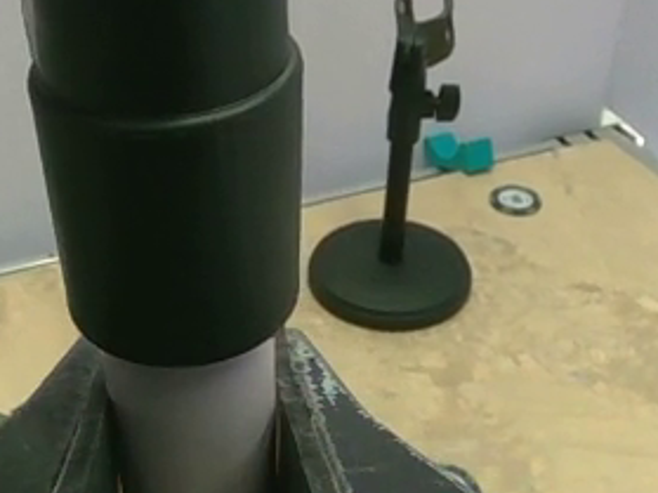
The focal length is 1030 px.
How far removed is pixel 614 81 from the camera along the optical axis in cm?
96.5

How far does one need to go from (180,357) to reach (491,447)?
540 millimetres

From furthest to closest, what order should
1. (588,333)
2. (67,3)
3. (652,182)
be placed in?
(652,182)
(588,333)
(67,3)

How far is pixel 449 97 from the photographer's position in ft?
2.183

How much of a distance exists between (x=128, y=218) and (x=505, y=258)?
2.294 feet

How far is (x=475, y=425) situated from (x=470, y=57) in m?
0.372

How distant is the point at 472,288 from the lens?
740 millimetres

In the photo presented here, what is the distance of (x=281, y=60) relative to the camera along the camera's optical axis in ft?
0.296

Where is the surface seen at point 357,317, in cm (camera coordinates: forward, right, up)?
(70.2, 1.7, -4.8)

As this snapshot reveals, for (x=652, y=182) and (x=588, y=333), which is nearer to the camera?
(x=588, y=333)

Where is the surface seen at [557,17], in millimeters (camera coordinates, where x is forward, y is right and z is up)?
(905, 193, 197)

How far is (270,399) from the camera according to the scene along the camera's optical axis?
0.373ft

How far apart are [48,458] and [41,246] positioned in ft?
2.426

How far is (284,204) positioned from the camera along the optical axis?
9.8 cm

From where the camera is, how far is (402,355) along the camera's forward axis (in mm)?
681

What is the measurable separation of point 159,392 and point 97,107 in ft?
0.109

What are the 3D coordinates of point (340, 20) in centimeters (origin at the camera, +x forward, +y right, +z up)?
(81.2, 0.7, 17.9)

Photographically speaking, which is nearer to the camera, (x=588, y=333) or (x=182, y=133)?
(x=182, y=133)

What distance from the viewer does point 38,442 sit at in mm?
96

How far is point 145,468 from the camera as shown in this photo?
0.112 meters

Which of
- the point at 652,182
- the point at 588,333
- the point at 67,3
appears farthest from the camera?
the point at 652,182
